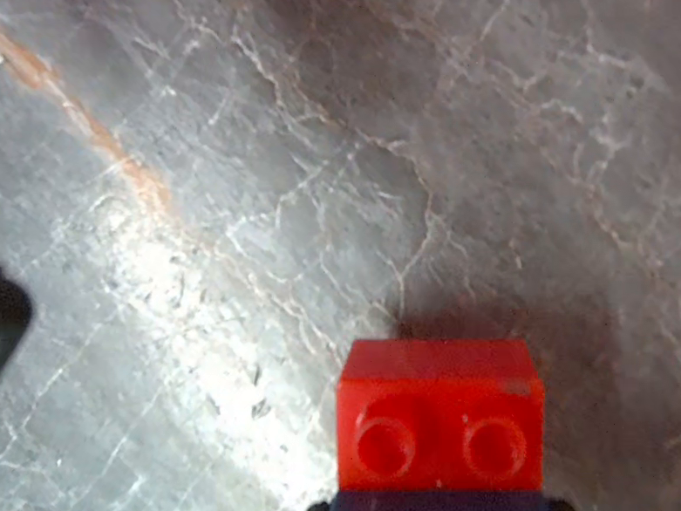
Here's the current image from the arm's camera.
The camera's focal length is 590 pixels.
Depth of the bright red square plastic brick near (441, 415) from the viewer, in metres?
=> Estimated at 0.090 m.
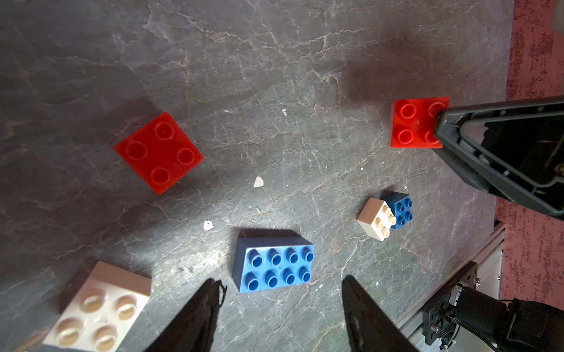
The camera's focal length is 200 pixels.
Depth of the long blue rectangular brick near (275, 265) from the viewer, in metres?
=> Estimated at 0.149 m.
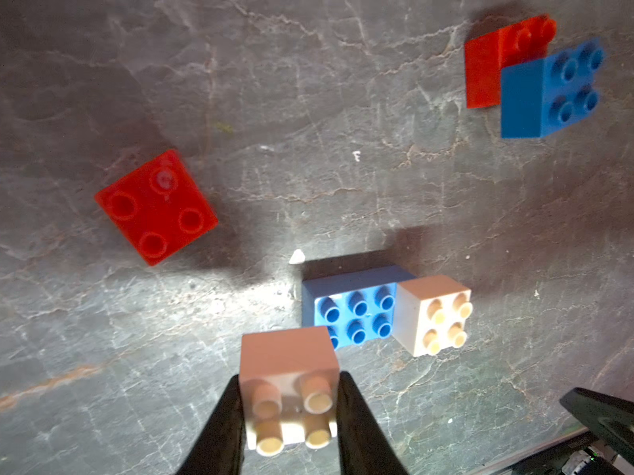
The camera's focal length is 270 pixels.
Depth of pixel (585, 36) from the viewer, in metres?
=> Estimated at 0.183 m.
